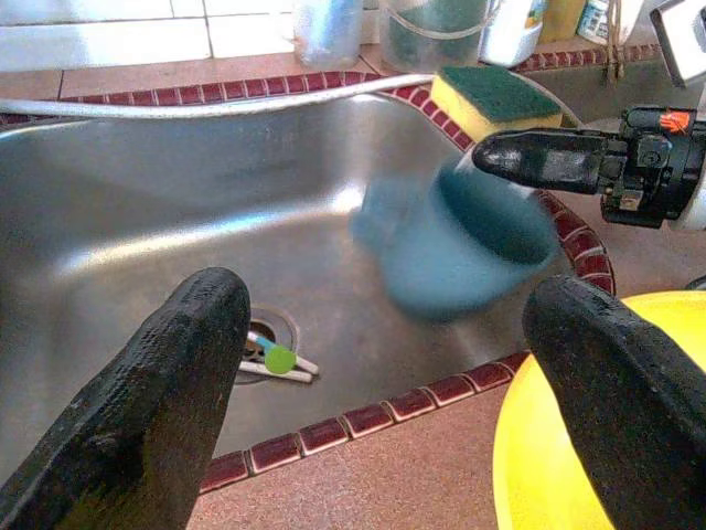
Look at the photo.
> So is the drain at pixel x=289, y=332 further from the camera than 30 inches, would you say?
no
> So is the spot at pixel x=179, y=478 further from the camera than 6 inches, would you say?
no
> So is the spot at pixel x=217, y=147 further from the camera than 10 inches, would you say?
yes
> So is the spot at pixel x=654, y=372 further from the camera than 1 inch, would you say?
yes
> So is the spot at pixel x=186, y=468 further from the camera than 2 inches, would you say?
yes
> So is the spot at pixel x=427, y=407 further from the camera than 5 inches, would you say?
yes
